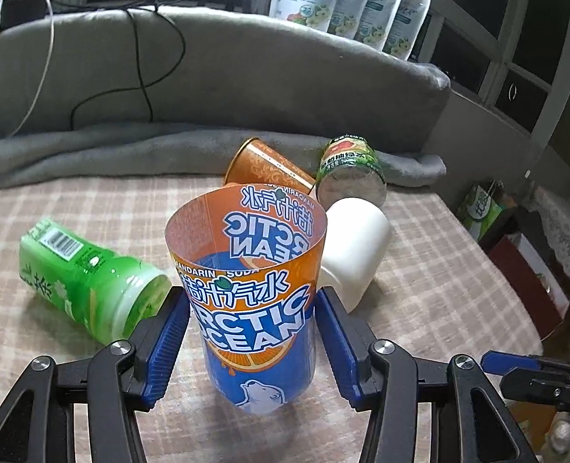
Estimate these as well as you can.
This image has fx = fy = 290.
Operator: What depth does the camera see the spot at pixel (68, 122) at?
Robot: 10.4 inches
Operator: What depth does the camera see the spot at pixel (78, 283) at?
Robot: 5.5 inches
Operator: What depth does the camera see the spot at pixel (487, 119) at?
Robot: 19.7 inches
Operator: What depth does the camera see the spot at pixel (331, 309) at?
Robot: 4.1 inches
